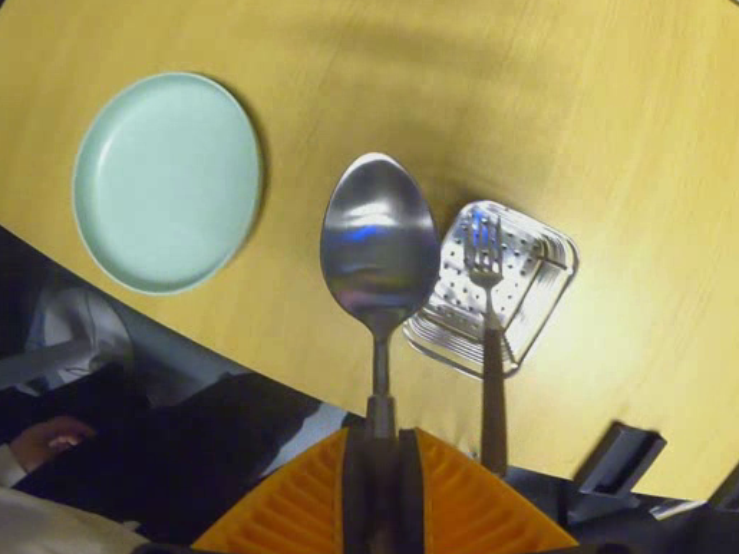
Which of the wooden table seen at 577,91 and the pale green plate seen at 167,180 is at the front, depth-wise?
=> The wooden table is closer.
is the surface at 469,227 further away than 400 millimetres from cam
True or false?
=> False.
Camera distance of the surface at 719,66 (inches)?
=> 11 inches from the camera.
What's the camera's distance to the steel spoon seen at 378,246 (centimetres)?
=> Roughly 14 centimetres from the viewpoint.
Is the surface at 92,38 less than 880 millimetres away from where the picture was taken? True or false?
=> True.
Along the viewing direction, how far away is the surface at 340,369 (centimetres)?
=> Somewhere near 38 centimetres.
